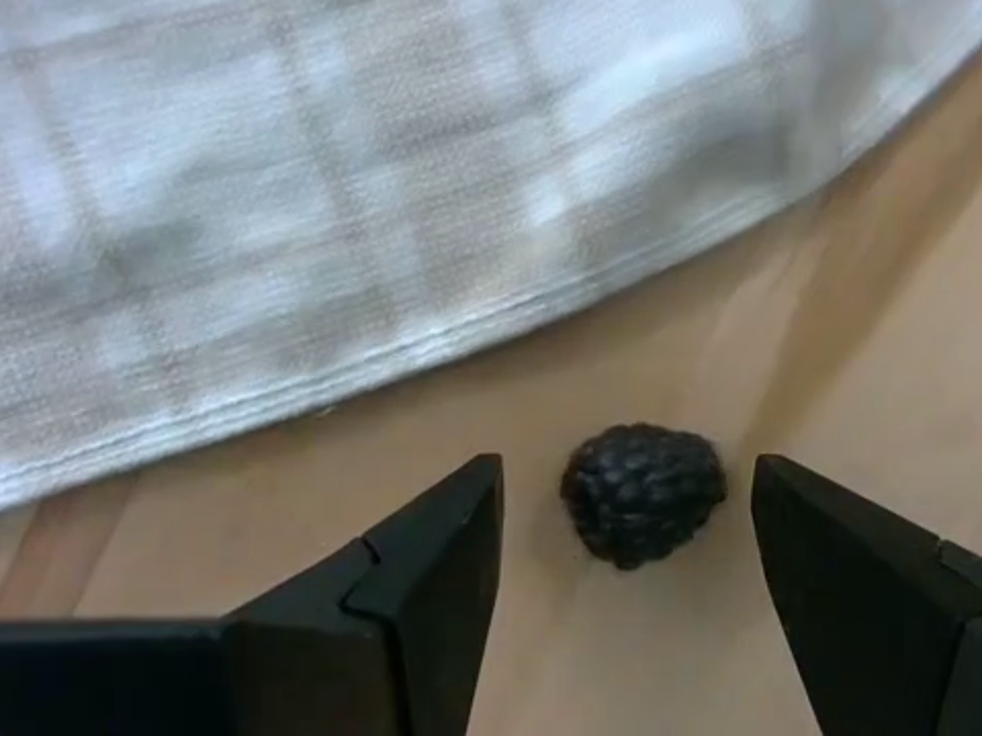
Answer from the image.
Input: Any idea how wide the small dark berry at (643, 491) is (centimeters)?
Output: 2.8 cm
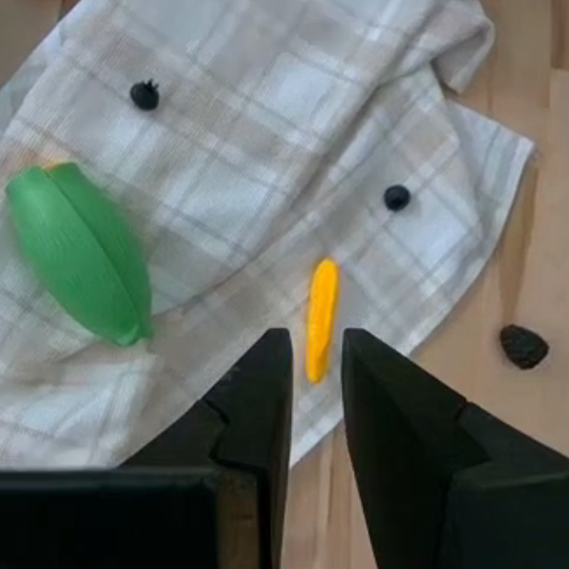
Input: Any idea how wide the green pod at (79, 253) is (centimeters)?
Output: 4.6 cm
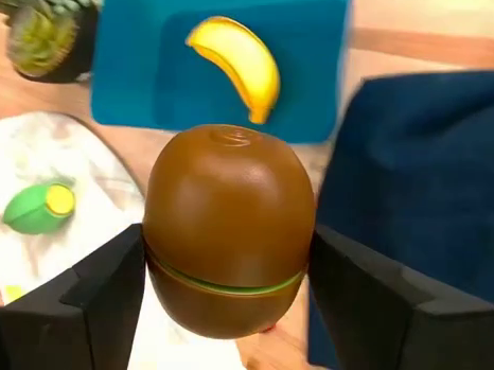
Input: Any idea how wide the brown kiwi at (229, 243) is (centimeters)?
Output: 4.6 cm
